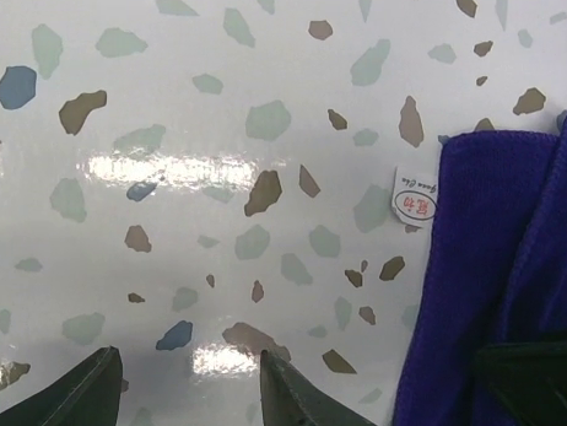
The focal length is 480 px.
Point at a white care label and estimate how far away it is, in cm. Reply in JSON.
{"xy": [412, 187], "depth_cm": 20.6}
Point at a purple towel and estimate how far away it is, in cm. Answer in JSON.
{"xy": [514, 263], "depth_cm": 20.1}
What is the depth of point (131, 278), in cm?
17.7
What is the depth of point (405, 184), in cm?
20.5
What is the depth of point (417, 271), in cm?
21.2
